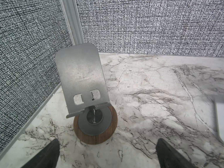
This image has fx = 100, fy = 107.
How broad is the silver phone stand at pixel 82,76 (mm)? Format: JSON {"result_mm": 68}
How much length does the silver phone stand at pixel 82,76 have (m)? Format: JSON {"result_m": 0.165}
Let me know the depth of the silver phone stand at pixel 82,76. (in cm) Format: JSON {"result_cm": 15.8}
